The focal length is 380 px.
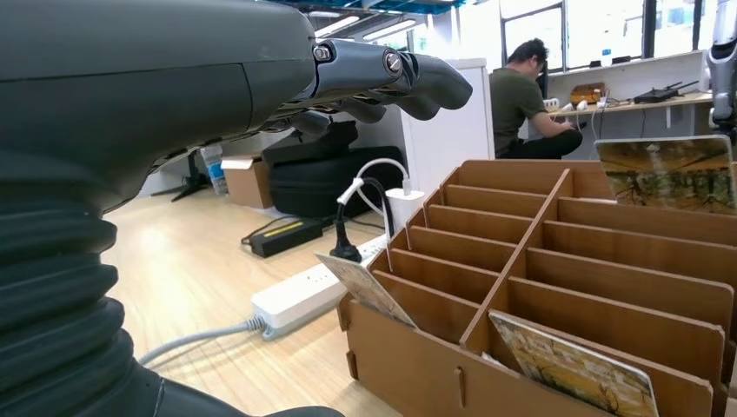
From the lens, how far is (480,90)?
613mm

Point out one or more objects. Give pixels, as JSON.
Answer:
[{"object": "picture cards", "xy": [574, 369]}]
